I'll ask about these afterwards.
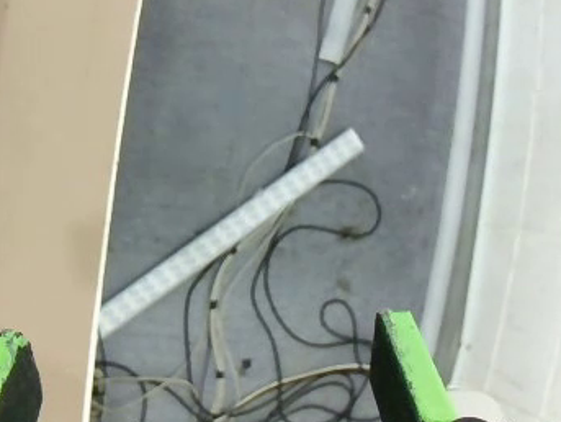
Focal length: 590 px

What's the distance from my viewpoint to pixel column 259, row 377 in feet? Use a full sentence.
Pixel column 259, row 377 sits 4.6 ft from the camera.
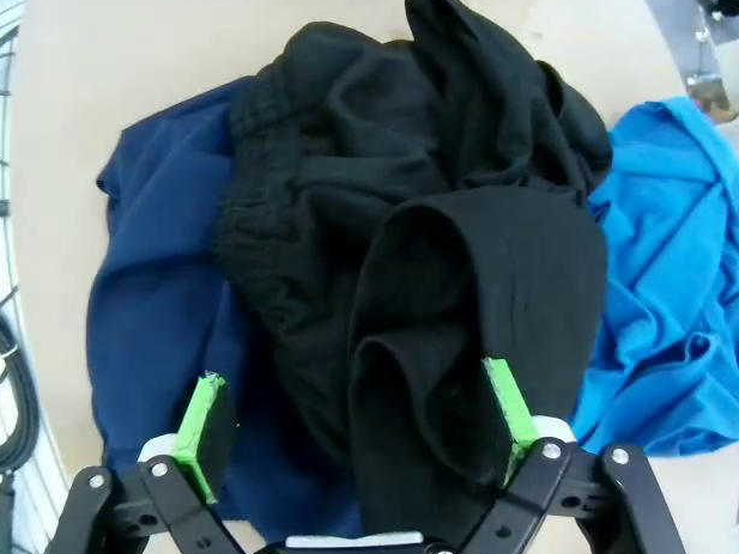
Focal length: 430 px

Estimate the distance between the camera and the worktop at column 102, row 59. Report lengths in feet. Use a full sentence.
The camera is separated from the worktop at column 102, row 59 by 0.8 ft.
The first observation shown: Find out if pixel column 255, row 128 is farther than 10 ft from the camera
no
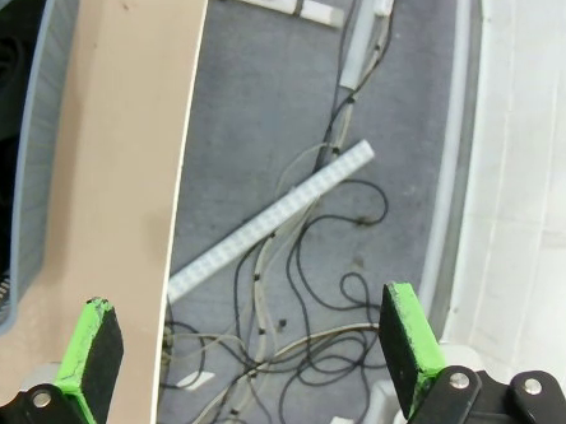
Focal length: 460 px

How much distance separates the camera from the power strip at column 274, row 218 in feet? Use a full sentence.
In camera coordinates, the power strip at column 274, row 218 has a depth of 4.4 ft.
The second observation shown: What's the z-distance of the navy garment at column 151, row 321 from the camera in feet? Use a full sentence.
Looking through the camera, the navy garment at column 151, row 321 is about 0.6 ft away.
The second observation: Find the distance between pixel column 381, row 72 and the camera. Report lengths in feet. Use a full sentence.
Pixel column 381, row 72 lies at roughly 0.6 ft from the camera.
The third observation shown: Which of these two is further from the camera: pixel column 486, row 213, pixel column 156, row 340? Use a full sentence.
Measured from the camera, the farther of pixel column 486, row 213 and pixel column 156, row 340 is pixel column 486, row 213.
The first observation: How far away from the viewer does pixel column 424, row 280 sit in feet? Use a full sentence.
The range from the camera to pixel column 424, row 280 is 5.1 ft.
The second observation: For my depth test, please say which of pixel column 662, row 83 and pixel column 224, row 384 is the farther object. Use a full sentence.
Depth comparison of pixel column 662, row 83 and pixel column 224, row 384: the farther is pixel column 662, row 83.
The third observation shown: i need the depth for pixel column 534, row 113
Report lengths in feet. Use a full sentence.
Relative to the camera, pixel column 534, row 113 sits at a depth of 4.0 ft.
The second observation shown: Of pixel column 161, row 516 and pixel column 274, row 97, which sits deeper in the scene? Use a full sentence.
Checking pixel column 161, row 516 against pixel column 274, row 97, the farther from the camera turns out to be pixel column 274, row 97.
